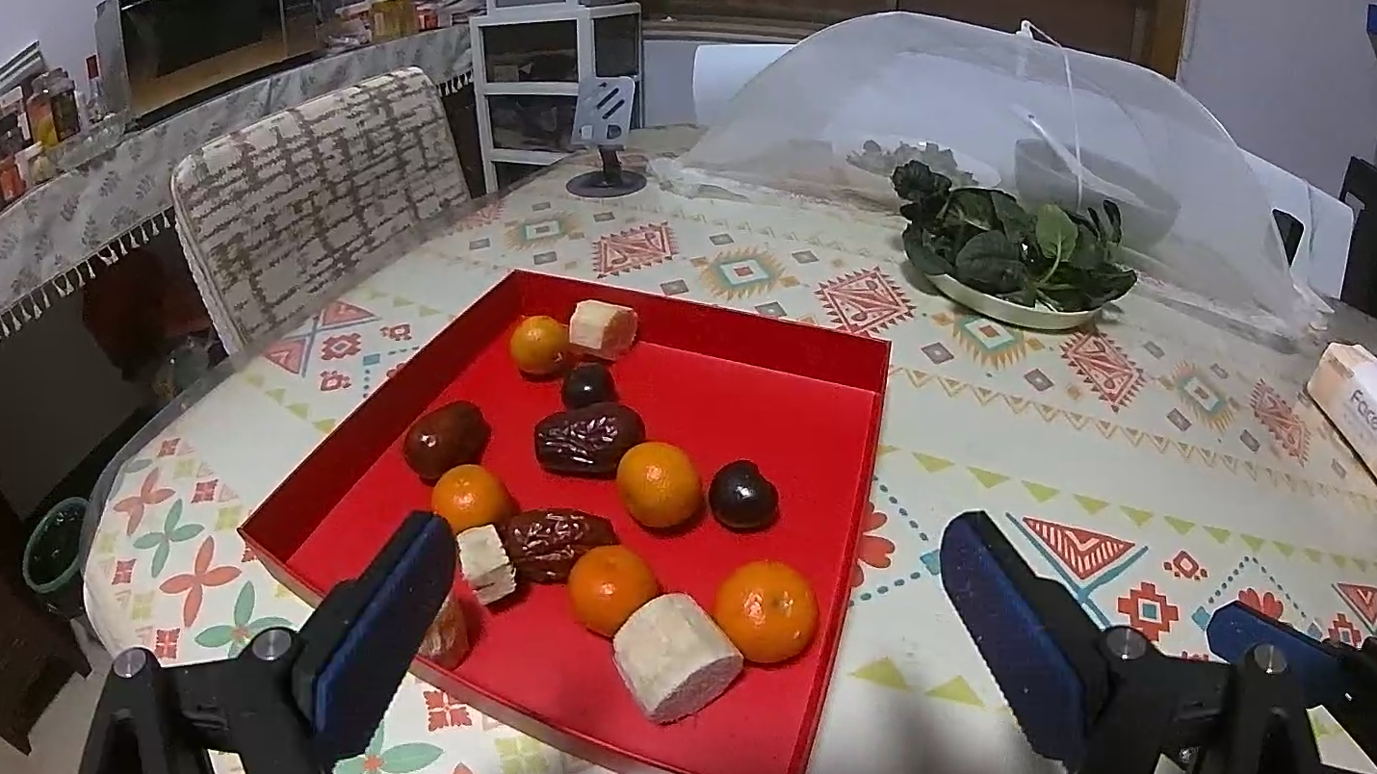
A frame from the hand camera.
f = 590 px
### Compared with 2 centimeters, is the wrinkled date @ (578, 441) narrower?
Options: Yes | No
No

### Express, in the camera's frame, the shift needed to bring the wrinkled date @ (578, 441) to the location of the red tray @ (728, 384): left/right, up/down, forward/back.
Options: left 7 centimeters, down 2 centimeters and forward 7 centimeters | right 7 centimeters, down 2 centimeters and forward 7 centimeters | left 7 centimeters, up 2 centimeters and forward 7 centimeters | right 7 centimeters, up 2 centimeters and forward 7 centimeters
right 7 centimeters, up 2 centimeters and forward 7 centimeters

